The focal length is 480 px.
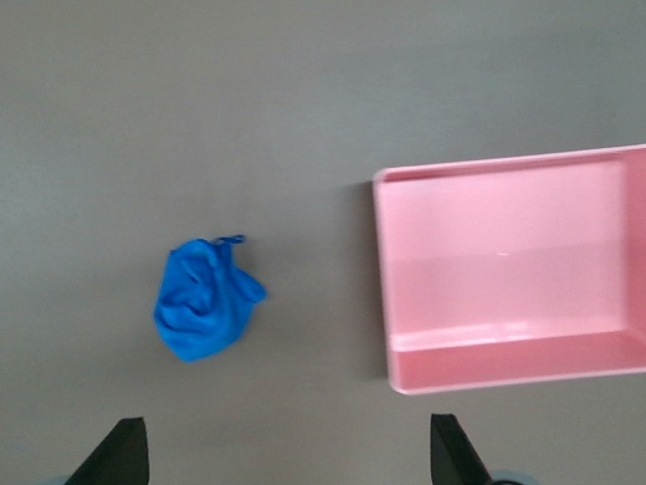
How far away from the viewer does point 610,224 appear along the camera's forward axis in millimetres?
584

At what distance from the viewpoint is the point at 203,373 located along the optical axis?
0.614 m

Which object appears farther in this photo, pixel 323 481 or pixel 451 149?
pixel 323 481

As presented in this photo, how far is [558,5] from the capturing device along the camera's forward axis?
55.3 cm

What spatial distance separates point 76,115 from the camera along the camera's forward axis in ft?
1.878

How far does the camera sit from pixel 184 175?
58.2 centimetres

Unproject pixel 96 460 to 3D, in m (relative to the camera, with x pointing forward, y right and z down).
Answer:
(0.121, -0.058, 0.056)

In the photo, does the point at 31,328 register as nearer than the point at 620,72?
No

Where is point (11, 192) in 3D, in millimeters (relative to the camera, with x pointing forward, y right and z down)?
(584, -382, -62)

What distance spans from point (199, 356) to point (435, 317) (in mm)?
297

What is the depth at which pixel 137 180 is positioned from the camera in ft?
1.912

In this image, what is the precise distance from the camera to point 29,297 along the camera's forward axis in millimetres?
601

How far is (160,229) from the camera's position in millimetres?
591

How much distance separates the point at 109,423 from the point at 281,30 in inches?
21.23

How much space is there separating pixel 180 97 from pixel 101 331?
309 millimetres

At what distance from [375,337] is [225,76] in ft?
1.197

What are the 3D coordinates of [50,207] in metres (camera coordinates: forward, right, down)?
(0.587, -0.335, -0.043)

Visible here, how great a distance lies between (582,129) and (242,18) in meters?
0.420

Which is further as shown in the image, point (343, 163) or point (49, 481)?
point (49, 481)

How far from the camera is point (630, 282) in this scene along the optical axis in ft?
1.923

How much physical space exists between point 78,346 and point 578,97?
27.00 inches
